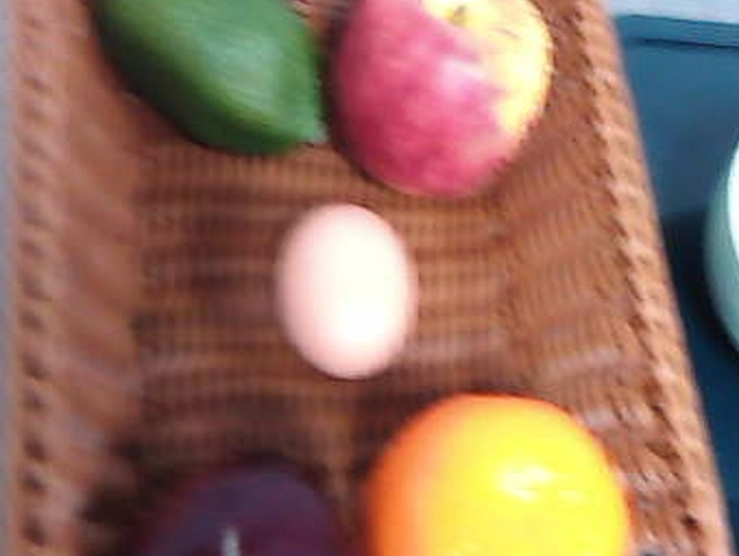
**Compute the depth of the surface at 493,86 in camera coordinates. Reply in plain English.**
Roughly 12.4 in from the viewpoint.

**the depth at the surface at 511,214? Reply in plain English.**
Estimated at 14.5 in.

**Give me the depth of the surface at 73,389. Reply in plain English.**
Maybe 10.6 in.

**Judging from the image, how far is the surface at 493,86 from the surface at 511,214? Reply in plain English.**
It comes to 2.5 in.

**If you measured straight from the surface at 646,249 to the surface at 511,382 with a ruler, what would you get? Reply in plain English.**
2.7 in or so.

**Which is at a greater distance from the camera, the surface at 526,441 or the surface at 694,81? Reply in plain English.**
The surface at 694,81 is deeper.

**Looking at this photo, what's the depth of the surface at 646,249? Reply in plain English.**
12.7 in.

